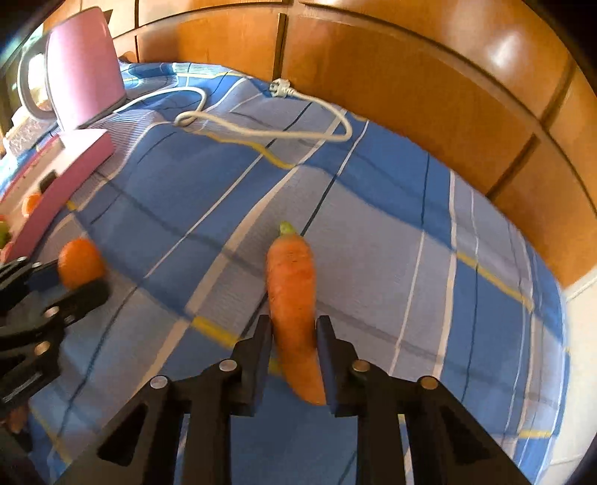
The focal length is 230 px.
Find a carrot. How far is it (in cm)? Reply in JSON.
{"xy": [291, 268], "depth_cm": 12.1}
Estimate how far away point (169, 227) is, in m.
0.154
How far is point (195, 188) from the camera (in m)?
0.172
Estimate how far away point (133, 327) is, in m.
0.115
